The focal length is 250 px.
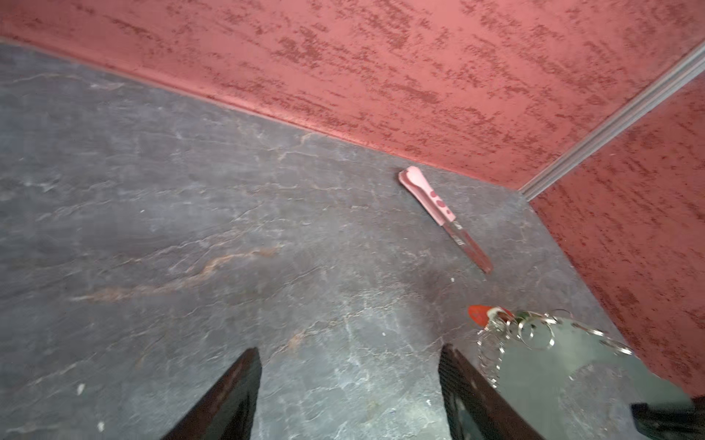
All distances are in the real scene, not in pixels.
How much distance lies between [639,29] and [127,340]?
0.873m

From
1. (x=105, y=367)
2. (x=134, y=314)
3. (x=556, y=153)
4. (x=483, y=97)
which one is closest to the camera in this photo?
(x=105, y=367)

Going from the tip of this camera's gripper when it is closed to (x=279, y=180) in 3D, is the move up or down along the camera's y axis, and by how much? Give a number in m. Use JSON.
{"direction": "up", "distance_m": 0.103}

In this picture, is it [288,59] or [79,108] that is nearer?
[79,108]

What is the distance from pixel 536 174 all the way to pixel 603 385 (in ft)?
1.741

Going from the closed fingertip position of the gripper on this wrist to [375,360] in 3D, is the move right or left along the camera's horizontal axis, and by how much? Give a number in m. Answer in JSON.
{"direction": "right", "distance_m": 0.030}

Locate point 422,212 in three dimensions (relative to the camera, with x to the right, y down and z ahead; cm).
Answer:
(14.1, -1.0, 47.8)

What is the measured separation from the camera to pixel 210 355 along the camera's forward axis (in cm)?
21.8

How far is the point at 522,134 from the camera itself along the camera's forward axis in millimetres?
614

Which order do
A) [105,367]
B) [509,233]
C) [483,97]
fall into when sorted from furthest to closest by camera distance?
1. [509,233]
2. [483,97]
3. [105,367]

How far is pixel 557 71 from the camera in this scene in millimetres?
497

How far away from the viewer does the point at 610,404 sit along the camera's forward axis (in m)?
0.398

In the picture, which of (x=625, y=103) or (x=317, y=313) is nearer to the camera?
(x=317, y=313)

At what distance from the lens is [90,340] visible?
0.192 meters

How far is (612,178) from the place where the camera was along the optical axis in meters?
0.631

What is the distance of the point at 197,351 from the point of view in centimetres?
21.5

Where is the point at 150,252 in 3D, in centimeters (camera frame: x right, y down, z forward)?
(-19.6, 3.1, 24.4)

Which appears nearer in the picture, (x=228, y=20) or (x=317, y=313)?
(x=317, y=313)

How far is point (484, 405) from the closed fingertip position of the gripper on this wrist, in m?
0.046

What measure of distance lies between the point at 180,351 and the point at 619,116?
966 millimetres

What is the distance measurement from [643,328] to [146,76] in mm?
1076

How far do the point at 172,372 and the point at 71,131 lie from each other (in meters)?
0.279

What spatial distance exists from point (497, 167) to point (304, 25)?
0.593m

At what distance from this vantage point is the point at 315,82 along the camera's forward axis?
1.438ft

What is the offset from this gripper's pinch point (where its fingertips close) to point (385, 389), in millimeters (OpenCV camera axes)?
(39, 120, 171)

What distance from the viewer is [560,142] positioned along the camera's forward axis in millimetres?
661

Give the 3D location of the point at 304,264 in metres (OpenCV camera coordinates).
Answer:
(-0.056, 0.054, 0.307)
